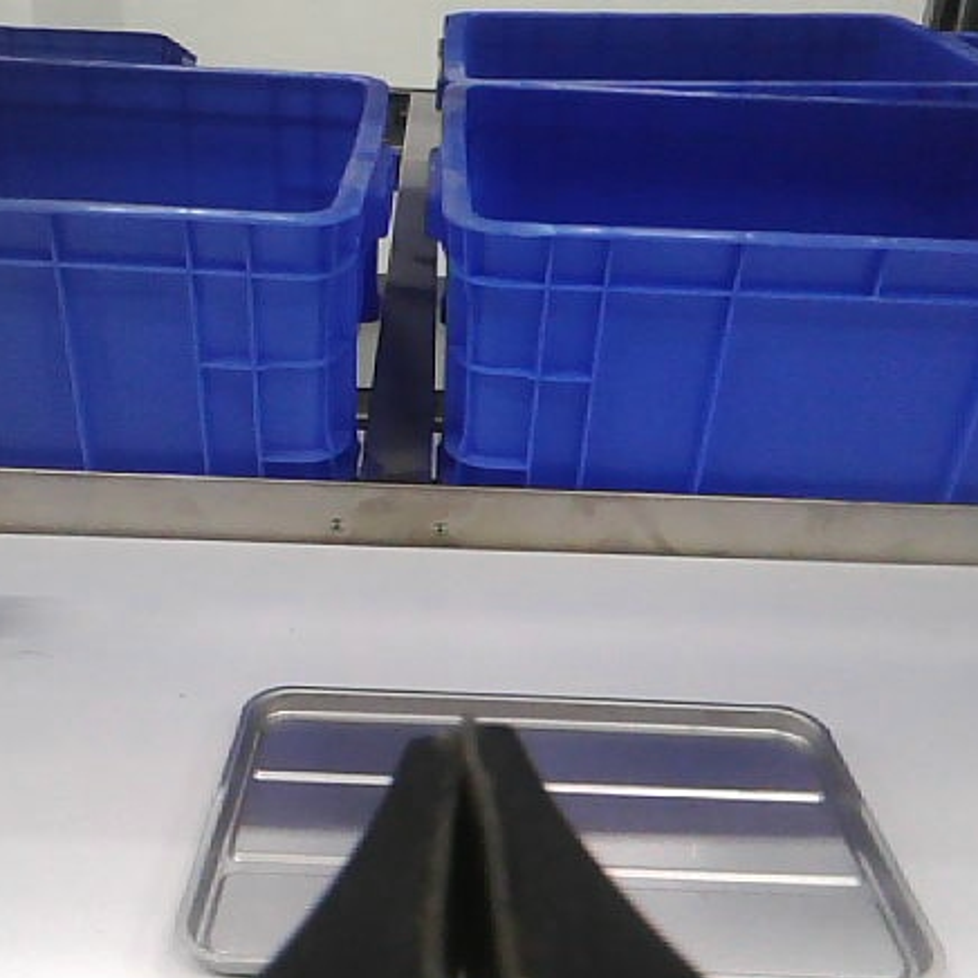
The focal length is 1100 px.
How far to the side of the end effector does the tray at 725,817 lie?
=> Right by 3.9 in
In the end effector frame, what up/down move lines me up with the tray at 725,817?
=> Down by 7.0 in
would 4 in of forward travel leave the gripper short of the tray at 725,817
Reply YES or NO.
=> YES
